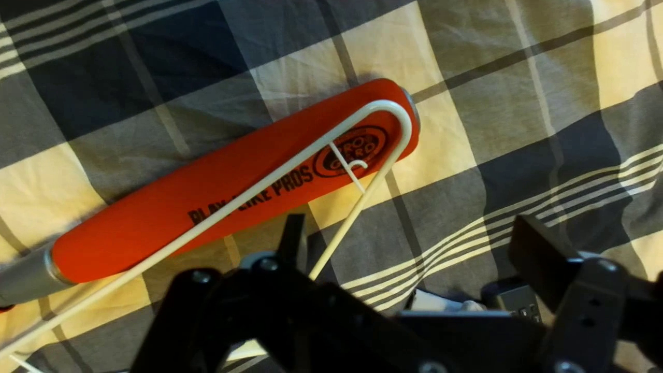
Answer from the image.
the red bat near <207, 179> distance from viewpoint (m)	0.28
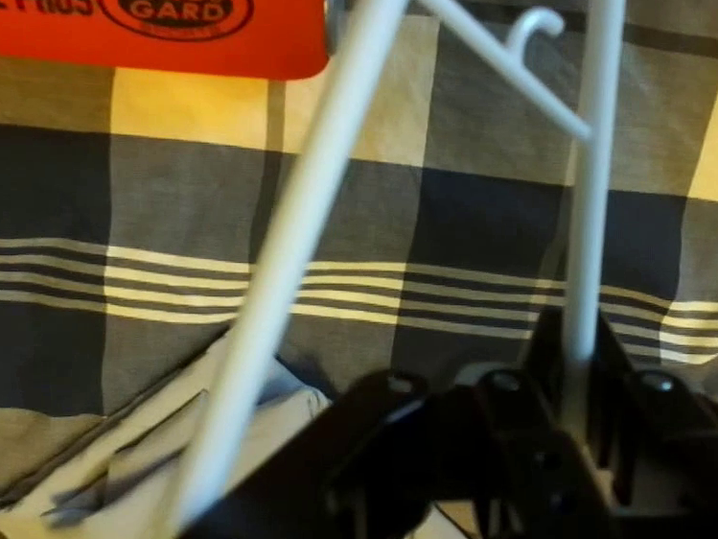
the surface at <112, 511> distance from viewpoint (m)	0.40
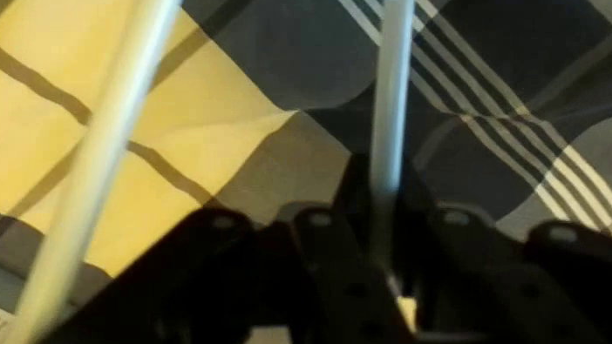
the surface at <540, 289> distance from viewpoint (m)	0.10
